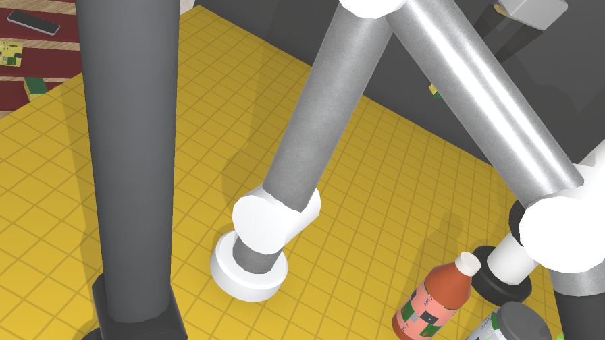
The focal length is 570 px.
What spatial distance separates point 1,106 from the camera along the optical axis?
7.028 feet

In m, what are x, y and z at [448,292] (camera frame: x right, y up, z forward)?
(0.189, -0.158, 0.742)

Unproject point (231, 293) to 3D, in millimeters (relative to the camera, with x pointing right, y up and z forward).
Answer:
(-92, -159, 740)

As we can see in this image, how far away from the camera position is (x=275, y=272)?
761 millimetres

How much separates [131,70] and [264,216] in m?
0.378

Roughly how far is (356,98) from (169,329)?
289 mm

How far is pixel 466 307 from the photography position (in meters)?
0.916

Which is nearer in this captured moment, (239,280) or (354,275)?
(239,280)

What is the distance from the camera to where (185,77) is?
1086mm

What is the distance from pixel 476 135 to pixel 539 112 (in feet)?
2.523

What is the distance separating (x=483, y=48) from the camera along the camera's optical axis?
521 millimetres

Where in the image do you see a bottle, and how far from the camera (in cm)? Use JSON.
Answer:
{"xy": [436, 299], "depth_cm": 75.2}

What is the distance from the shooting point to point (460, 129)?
4.252 ft

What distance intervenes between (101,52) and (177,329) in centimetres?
28.9

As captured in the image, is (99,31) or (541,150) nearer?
(99,31)

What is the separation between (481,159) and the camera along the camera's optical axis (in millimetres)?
1317

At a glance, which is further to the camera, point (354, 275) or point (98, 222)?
point (354, 275)

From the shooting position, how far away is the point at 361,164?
1.104m
